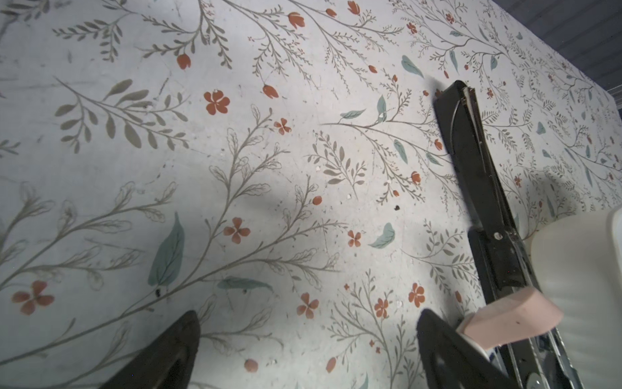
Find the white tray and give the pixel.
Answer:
(584, 271)

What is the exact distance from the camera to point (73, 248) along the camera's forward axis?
104mm

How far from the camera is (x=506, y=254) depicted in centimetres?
19.8

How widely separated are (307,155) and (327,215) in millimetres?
44

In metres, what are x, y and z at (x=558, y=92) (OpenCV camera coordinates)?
(0.440, -0.170, 0.404)

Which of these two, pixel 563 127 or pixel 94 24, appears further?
pixel 563 127

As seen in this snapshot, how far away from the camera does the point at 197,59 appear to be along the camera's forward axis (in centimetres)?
14.8

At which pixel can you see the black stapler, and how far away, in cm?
(480,174), 21.2 cm

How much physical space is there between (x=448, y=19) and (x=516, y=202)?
235 mm

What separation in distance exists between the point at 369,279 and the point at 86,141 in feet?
0.611

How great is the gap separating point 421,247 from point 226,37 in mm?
215

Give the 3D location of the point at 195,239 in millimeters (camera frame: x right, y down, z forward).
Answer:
(-65, 24, 125)

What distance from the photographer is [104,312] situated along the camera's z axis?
103mm

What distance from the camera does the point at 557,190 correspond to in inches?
12.55

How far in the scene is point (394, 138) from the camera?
8.21 inches

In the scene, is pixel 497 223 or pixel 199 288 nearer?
pixel 199 288

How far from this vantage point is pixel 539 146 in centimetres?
32.7

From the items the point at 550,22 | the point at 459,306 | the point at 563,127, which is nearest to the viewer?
the point at 459,306

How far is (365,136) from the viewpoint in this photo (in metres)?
0.194
